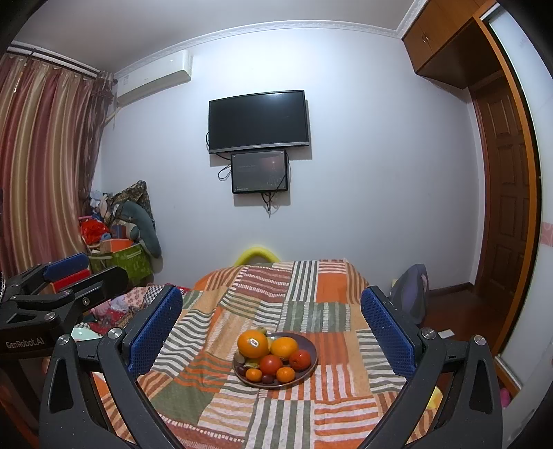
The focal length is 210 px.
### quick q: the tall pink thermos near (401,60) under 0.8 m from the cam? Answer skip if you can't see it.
skip

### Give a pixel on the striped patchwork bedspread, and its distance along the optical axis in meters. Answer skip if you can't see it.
(297,311), 0.6 m

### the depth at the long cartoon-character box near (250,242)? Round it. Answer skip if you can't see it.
skip

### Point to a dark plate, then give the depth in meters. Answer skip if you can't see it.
(309,342), 0.5 m

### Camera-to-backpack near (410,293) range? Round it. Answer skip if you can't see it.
Roughly 1.2 m.

